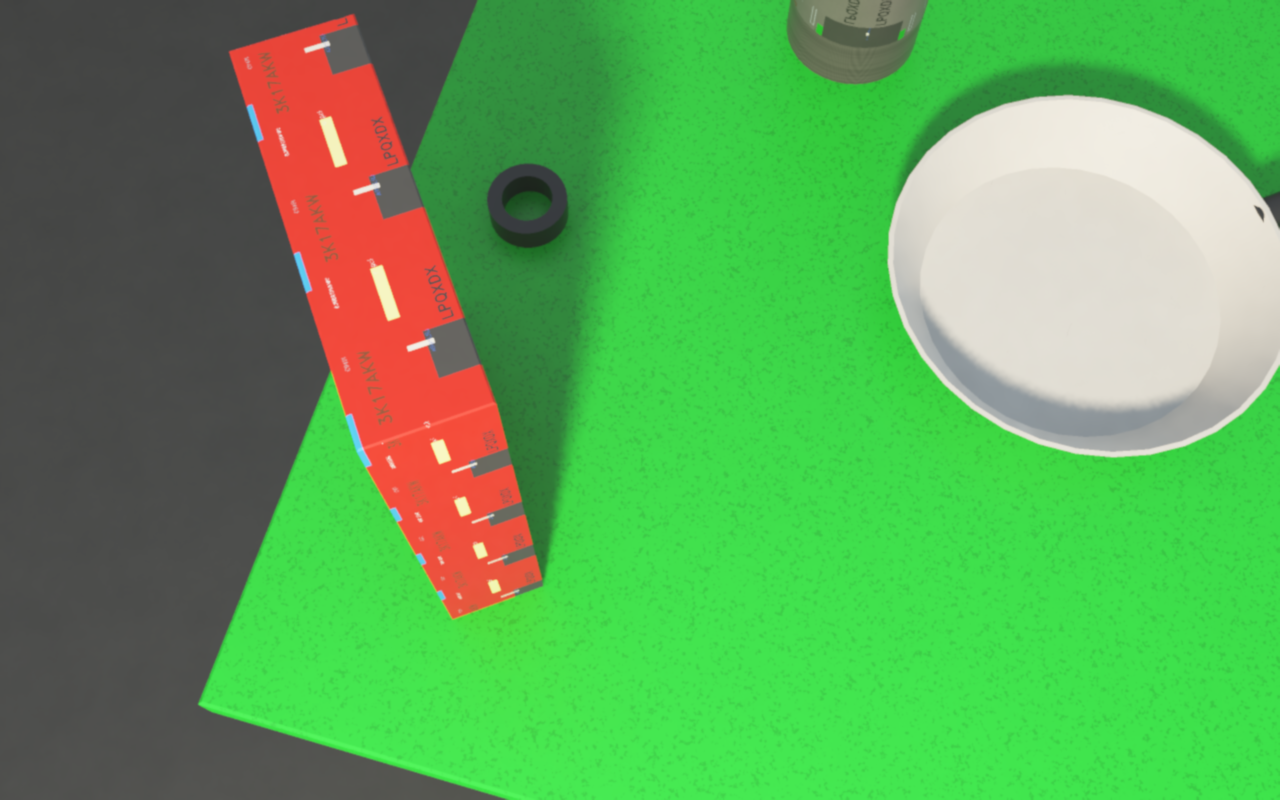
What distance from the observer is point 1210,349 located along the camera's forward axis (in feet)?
2.733

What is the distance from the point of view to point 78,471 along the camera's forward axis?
173.1 cm

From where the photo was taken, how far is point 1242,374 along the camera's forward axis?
0.800 metres

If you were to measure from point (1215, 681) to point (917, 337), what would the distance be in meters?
0.254

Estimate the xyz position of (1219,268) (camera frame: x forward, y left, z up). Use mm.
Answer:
(848, -362, 82)

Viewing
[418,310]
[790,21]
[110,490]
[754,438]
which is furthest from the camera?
[110,490]

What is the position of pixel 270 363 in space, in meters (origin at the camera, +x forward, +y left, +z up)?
(1.787, 0.486, 0.048)

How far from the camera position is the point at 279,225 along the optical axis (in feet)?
6.113

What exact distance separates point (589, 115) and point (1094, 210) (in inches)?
13.07

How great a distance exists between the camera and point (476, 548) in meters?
0.669

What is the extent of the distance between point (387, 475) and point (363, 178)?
0.396ft

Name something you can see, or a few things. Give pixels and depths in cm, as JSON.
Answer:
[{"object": "box", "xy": [388, 312], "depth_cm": 52.9}]

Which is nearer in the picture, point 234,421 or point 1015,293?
point 1015,293

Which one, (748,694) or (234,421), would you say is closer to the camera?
(748,694)

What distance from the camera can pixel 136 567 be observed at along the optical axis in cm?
168.5

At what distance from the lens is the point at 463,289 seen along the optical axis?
0.851 meters

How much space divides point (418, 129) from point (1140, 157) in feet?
4.108

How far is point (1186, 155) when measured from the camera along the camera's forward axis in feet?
2.784
